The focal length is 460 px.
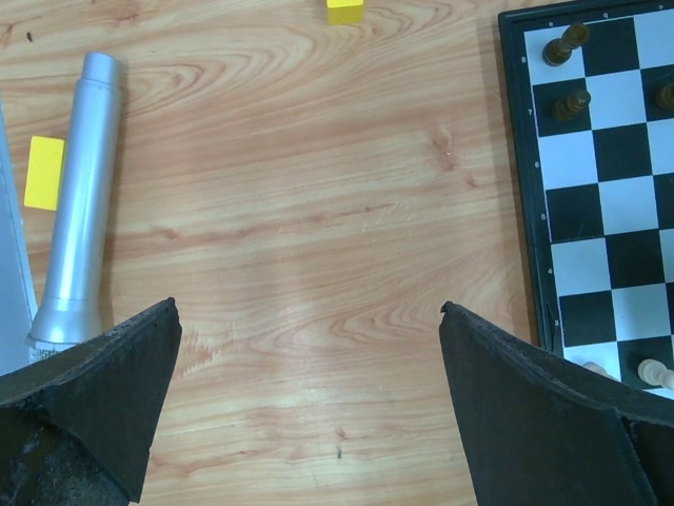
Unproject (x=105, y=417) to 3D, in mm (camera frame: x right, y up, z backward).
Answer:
(-48, -34, -92)

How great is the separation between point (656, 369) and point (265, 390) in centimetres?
26.6

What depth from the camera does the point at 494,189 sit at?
0.334m

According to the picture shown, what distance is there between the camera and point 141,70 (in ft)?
1.089

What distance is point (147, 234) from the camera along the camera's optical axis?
33.5 cm

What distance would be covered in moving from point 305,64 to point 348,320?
7.47 inches

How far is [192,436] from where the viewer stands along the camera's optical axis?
1.111ft

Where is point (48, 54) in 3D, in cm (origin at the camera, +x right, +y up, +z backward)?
(-21.8, 15.0, -33.2)

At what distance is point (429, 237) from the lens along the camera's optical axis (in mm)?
335

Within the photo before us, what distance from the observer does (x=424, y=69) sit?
13.07 inches

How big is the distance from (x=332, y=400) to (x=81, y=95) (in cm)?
27.9

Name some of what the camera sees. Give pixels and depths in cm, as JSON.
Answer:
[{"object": "table", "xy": [300, 210], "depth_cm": 33.4}]

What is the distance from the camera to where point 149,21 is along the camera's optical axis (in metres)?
0.331

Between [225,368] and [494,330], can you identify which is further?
[225,368]

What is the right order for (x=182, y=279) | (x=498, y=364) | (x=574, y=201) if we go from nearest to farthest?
(x=498, y=364) < (x=574, y=201) < (x=182, y=279)

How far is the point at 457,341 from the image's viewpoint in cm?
13.4

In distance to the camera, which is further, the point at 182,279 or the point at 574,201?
the point at 182,279
